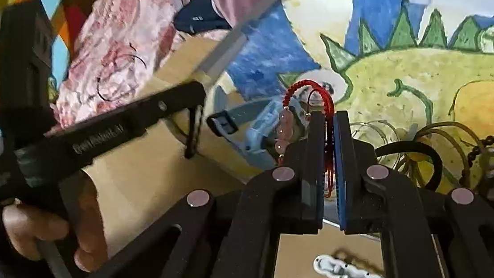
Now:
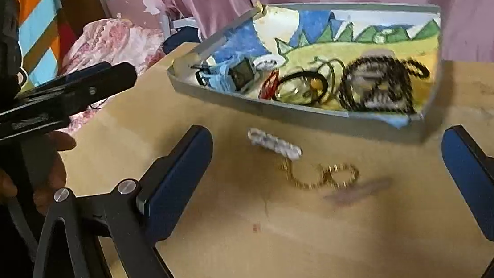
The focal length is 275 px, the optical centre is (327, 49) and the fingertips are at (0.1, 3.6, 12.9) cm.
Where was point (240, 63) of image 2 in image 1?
[281, 120]
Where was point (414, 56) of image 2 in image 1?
out of view
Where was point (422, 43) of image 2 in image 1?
out of view
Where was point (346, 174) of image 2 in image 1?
out of view
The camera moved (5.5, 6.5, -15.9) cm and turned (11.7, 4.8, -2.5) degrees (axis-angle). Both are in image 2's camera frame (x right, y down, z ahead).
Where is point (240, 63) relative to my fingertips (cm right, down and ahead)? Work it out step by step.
In image 1: (281, 120)
Lens distortion: small
With the camera's turn undone = (281, 120) rotated by (-11.7, -4.8, 2.5) degrees = (248, 183)
Disparity in y = 183 − 63 = 120 px
Pixels from centre = 183 − 49 = 134 px
Depth = (focal length × move down − pixels from centre × move ahead) ÷ disparity = (275 × 6.5 − 134 × (-15.9)) ÷ 120 = (1787.5 − (-2130.6)) ÷ 120 = 3918.1 ÷ 120 = 32.7 cm
Right of the camera ≈ -10.7 cm
Down from the camera ≈ 1.6 cm
Offset = (right, down, depth) − fingertips = (-10.7, 1.6, 32.7) − (0.1, 3.6, 12.9) = (-10.8, -2.0, 19.8) cm
Would the fingertips close on that exact spot? no
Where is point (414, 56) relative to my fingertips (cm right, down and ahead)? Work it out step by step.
In image 1: out of view, so can't triangulate
Depth ≈ 33.2 cm
Right of the camera ≈ 11.0 cm
Down from the camera ≈ 0.8 cm
Offset = (right, down, depth) − fingertips = (11.0, 0.8, 33.2) − (0.1, 3.6, 12.9) = (10.9, -2.8, 20.3) cm
Would the fingertips close on that exact spot? no
